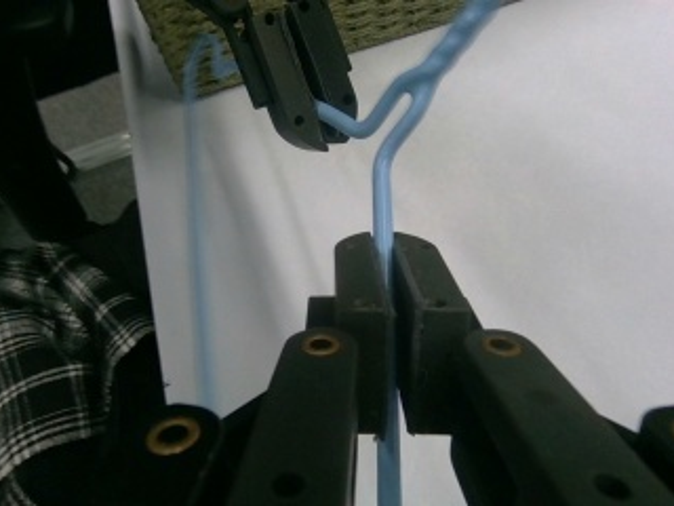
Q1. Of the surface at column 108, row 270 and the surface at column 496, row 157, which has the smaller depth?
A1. The surface at column 496, row 157

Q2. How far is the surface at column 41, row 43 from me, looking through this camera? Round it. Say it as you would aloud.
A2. Thirty-five centimetres

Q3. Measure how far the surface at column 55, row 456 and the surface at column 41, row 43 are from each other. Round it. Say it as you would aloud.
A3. Thirty centimetres

